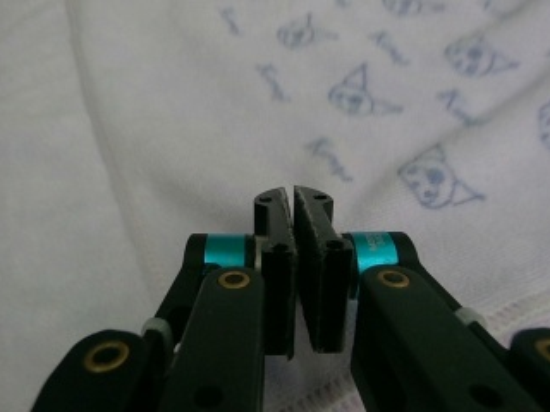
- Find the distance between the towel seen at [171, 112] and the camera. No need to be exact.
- It's roughly 17 cm from the lens.
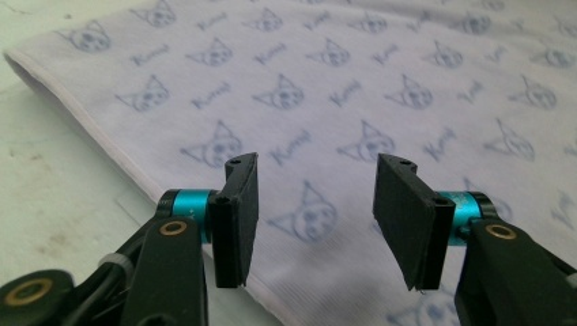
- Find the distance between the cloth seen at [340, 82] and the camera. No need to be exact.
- It's roughly 20 cm from the lens.
